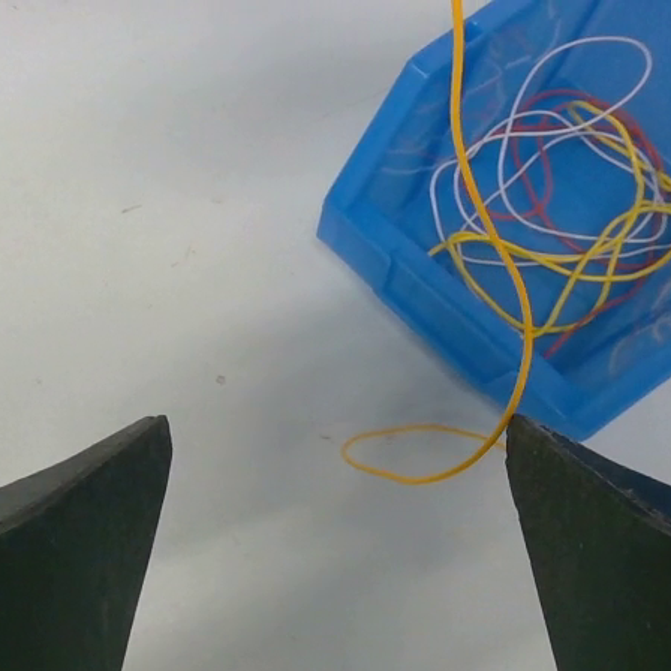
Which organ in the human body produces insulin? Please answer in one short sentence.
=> Insulin is produced by the pancreas.
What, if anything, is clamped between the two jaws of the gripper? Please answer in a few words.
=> Nothing; the jaws are open
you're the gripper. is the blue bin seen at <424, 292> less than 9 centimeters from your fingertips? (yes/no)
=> No
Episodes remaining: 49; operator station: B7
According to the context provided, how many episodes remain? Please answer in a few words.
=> 49 episodes
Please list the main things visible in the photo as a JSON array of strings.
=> ["blue bin", "orange-yellow cord", "yellow cord", "white cord", "red cord", "white surface", "dark gripper jaws"]
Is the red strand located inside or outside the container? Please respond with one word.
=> Inside
